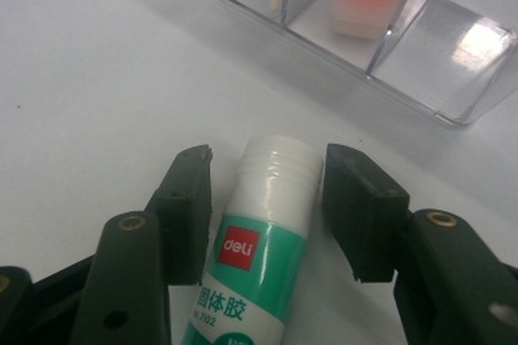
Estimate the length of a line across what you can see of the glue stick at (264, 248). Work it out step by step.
True span ≈ 2.4 cm
Endpoints: (216, 236), (301, 257)
Span in pixels = √((301 − 216)² + (257 − 236)²) = 88 px
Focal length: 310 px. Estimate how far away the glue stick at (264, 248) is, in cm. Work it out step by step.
Depth = focal length × true span ÷ span in pixels = 310 × 2.4 ÷ 88 = 8.5 cm
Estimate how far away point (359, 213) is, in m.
0.08
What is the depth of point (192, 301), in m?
0.10
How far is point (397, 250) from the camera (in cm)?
7.0
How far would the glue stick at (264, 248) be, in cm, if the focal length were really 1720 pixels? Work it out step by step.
Depth = focal length × true span ÷ span in pixels = 1720 × 2.4 ÷ 88 = 46.9 cm
